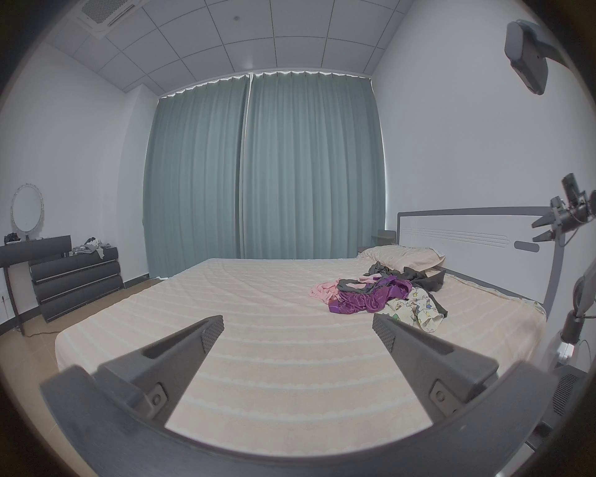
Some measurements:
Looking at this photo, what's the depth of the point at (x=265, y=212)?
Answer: 182.2 cm, roughly.
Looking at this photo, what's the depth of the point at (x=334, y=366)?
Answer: 33.5 cm, roughly.
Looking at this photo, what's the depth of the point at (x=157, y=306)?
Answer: 54.7 cm, roughly.
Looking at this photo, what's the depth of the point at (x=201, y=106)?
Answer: 164.5 cm, roughly.
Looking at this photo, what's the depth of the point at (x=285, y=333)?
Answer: 47.9 cm, roughly.
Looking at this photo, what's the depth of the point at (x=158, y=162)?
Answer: 171.5 cm, roughly.
